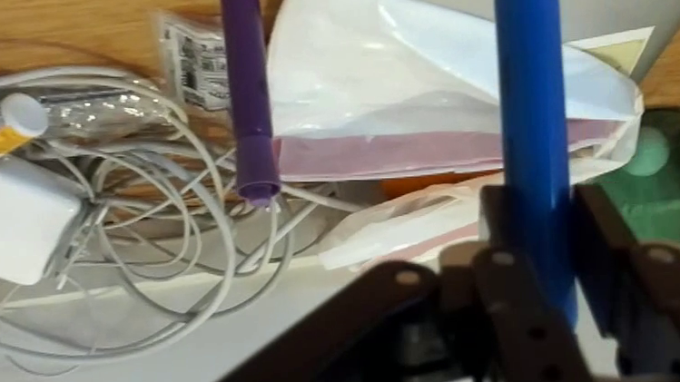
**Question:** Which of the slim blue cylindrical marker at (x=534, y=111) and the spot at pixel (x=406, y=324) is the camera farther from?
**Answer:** Farther: the slim blue cylindrical marker at (x=534, y=111)

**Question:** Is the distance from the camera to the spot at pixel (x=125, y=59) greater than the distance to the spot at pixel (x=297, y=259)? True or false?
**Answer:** False.

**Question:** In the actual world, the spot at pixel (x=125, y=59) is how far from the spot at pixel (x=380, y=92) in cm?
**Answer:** Roughly 13.9 cm in a straight line.

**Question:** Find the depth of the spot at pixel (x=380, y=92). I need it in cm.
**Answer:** 38.6 cm, roughly.

